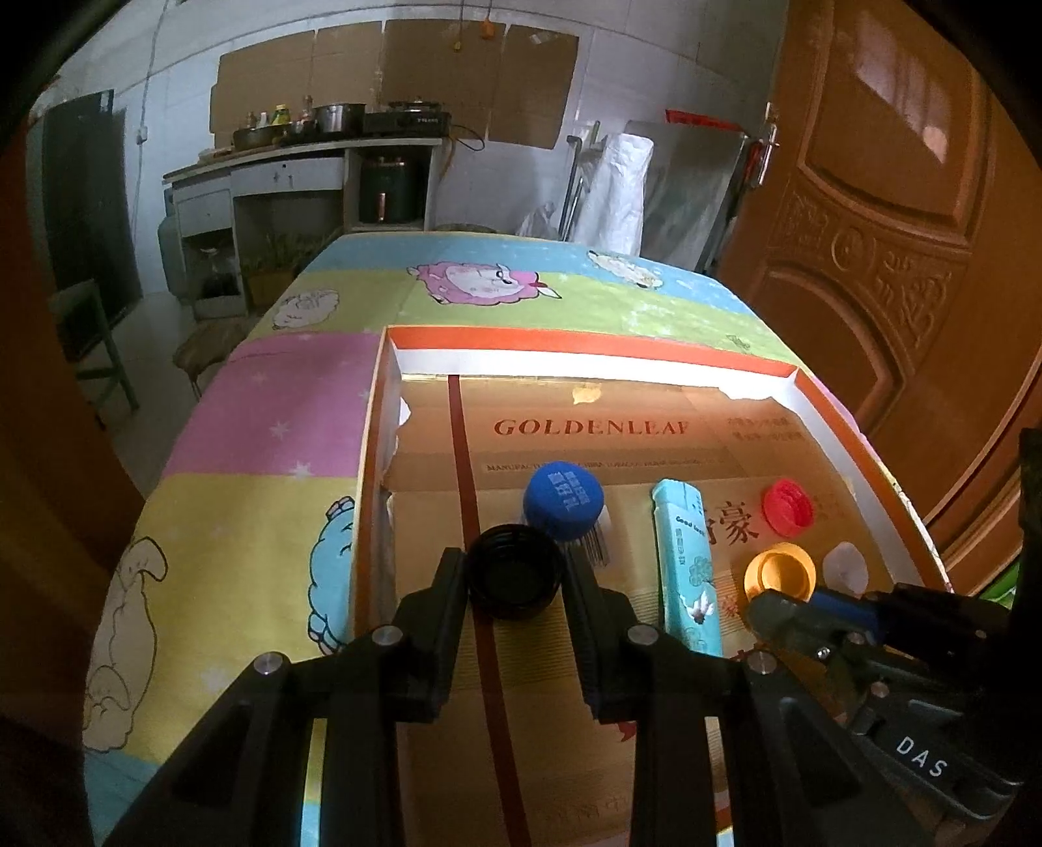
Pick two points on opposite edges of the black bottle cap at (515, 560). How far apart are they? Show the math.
Physical size ≈ 3.1 cm
Edges: (515, 524), (515, 621)
Apparent size = 621 − 524 = 97 px
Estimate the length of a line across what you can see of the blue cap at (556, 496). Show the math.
Physical size ≈ 2.9 cm
Edges: (529, 479), (596, 520)
Apparent size = √((596 − 529)² + (520 − 479)²) = 79 px
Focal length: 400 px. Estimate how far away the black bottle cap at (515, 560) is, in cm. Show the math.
Depth = focal length × physical size / apparent size = 400 × 3.1 / 97 = 12.8 cm
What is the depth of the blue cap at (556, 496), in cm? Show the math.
Depth = focal length × physical size / apparent size = 400 × 2.9 / 79 = 14.7 cm
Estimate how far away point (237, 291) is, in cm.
137.4
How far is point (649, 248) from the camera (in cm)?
138.5
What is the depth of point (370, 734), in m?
0.051
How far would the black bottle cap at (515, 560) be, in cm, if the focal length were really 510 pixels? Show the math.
Depth = focal length × physical size / apparent size = 510 × 3.1 / 97 = 16.3 cm
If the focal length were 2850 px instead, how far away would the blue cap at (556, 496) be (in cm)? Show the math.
Depth = focal length × physical size / apparent size = 2850 × 2.9 / 79 = 104.6 cm
